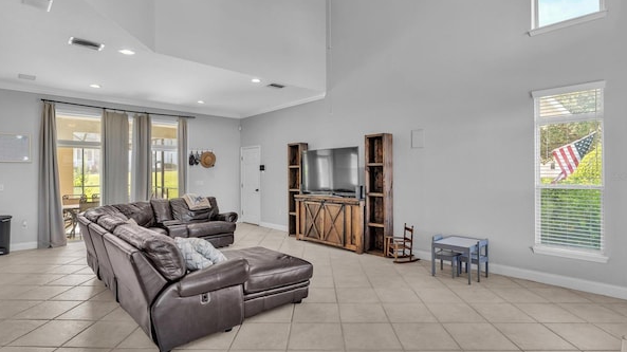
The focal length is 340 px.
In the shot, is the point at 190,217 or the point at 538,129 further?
the point at 190,217

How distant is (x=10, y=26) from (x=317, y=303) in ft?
13.9

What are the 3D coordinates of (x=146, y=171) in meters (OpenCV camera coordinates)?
(-3.45, -0.09, 6.97)

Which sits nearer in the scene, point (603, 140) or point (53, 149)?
point (603, 140)

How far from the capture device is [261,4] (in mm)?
5226

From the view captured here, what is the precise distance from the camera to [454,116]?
4.77 metres

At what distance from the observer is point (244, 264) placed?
2876 millimetres

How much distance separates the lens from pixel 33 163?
230 inches

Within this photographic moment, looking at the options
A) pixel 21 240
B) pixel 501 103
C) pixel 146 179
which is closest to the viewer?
pixel 501 103

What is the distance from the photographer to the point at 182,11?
173 inches

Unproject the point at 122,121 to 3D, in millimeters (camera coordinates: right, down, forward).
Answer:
(-3838, -1101, 6764)

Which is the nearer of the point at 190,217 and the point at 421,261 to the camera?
the point at 421,261

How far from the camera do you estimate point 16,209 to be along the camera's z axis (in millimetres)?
5693

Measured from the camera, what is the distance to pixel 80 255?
537 cm

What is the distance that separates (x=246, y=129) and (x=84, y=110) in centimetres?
345

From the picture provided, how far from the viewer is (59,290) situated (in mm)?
3771

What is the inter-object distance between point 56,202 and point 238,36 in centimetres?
436

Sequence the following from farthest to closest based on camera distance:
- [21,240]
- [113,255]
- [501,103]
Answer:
[21,240] → [501,103] → [113,255]

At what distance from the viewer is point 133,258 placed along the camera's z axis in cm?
252

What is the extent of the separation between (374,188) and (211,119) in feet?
15.0

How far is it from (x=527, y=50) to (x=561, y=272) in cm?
260

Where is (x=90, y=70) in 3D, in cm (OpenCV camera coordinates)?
(-325, -154, 490)

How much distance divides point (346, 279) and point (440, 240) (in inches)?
53.8
